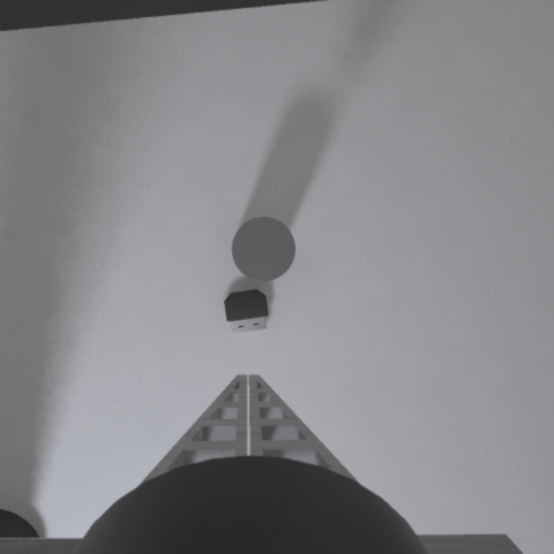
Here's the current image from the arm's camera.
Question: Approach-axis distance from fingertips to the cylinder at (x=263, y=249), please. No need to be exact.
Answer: Approximately 5 cm.

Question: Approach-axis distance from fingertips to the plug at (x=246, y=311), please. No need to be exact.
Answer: Approximately 10 cm.

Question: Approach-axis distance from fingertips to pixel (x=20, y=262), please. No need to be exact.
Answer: Approximately 10 cm.

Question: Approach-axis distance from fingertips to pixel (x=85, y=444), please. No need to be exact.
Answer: Approximately 10 cm.

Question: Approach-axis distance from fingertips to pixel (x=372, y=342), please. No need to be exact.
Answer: Approximately 11 cm.

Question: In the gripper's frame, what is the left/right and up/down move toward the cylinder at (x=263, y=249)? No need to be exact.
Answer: 1 cm right / 6 cm up.

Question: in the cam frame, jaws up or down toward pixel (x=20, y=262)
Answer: Up.

